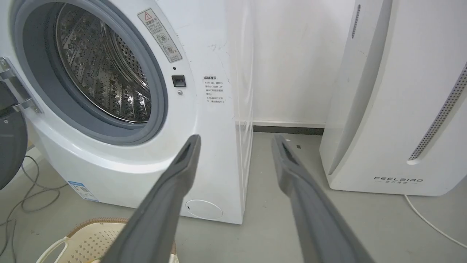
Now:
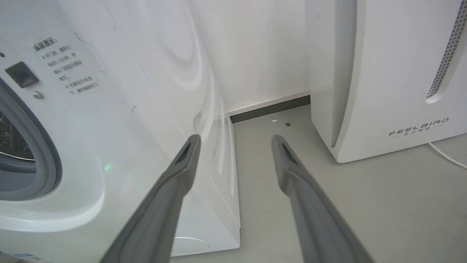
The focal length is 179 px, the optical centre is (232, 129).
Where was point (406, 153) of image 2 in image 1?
[385, 196]
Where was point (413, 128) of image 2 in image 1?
[394, 179]
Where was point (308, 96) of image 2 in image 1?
[321, 129]
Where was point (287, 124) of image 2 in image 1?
[298, 146]
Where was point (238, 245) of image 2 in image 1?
[241, 222]
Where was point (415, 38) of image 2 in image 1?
[406, 118]
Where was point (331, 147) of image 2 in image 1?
[328, 175]
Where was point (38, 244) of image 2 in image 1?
[98, 177]
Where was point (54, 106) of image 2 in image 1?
[185, 100]
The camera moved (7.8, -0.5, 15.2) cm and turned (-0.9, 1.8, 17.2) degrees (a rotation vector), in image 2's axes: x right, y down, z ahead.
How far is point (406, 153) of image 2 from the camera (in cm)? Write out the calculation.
Match in image 1: (385, 196)
Lens distortion: too large to triangulate
Depth ≈ 48.6 cm
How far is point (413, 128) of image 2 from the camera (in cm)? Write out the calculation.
Match in image 1: (394, 179)
Lens distortion: too large to triangulate
Depth ≈ 42.2 cm
